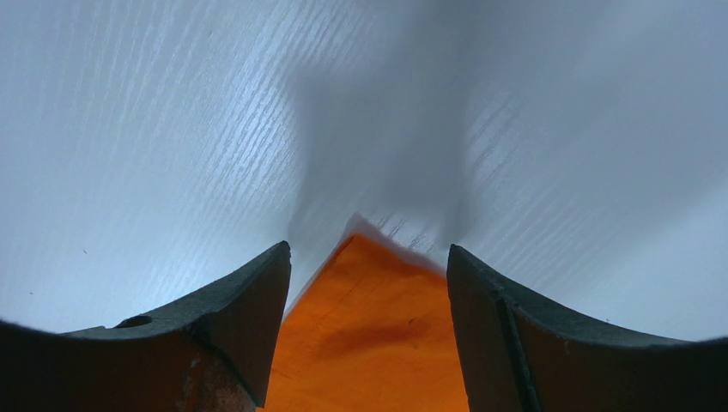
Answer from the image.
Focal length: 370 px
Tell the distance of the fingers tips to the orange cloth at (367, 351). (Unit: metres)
around 0.062 m
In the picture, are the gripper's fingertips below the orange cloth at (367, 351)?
no
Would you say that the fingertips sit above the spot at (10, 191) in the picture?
no
